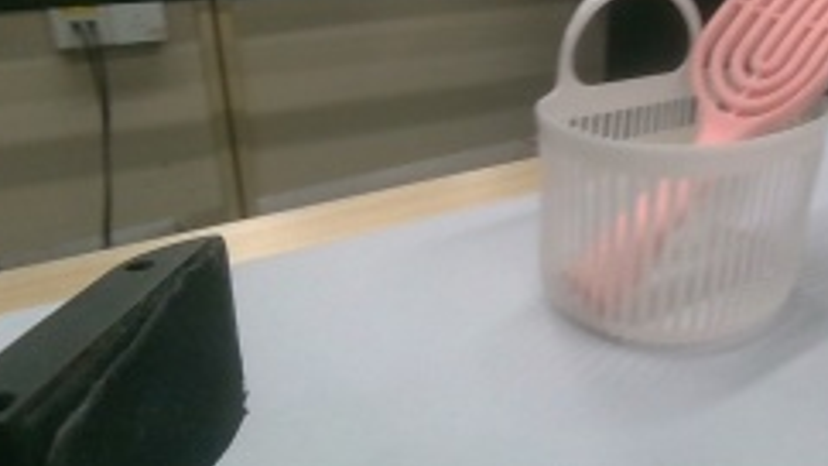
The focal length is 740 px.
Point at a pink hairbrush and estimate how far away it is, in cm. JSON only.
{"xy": [792, 39], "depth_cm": 34.3}
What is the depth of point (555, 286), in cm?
33.1
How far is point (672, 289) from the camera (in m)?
0.298
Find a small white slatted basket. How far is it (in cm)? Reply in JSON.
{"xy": [682, 231], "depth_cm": 28.5}
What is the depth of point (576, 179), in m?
0.294
